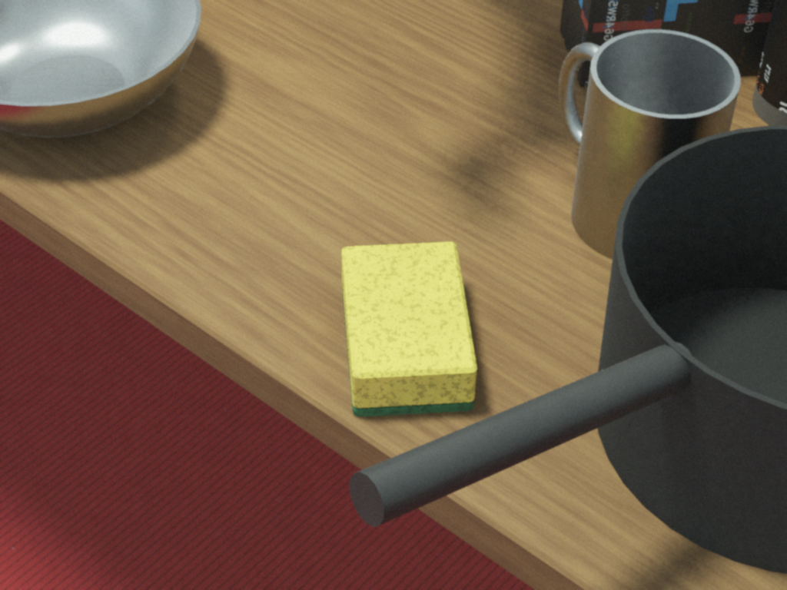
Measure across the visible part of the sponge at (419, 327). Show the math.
Real size ~ 6.4 cm
Edge pixels: (346, 334), (469, 323)
Apparent size = sqrt((469 - 346)**2 + (334 - 323)**2) = 123 px
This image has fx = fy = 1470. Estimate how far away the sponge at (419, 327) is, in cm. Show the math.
Depth = focal length * real size / apparent size = 1470 * 6.4 / 123 = 76.5 cm
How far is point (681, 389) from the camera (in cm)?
64.1
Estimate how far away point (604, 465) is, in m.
0.739
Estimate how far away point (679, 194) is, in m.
0.757
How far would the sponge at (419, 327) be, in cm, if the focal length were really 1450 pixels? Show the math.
Depth = focal length * real size / apparent size = 1450 * 6.4 / 123 = 75.4 cm
